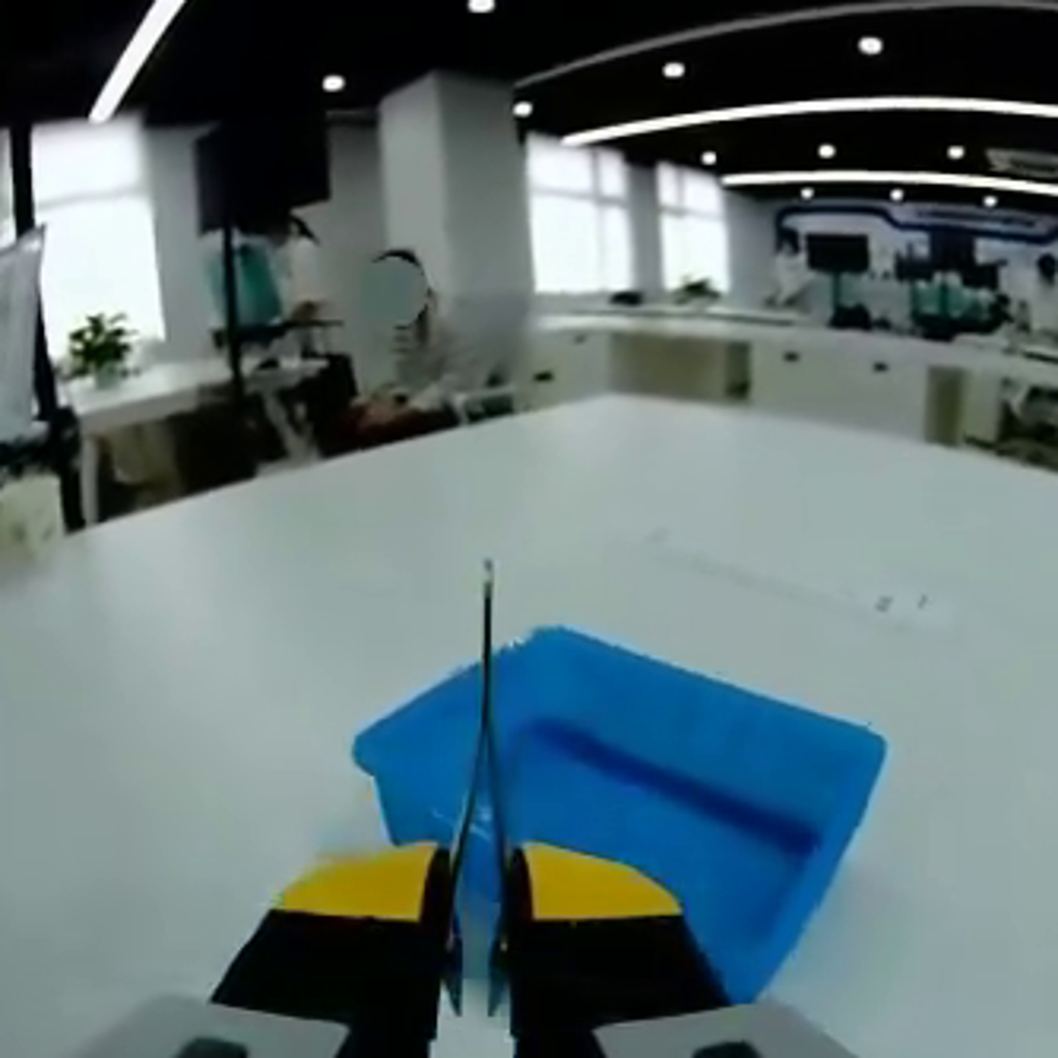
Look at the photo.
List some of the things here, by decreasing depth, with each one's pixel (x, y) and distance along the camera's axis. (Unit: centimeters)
black monitor: [825, 251], 456.9 cm
black monitor: [955, 251], 389.0 cm
green potted plant: [99, 350], 274.1 cm
black monitor: [254, 172], 166.4 cm
blue plastic tray: [742, 806], 24.4 cm

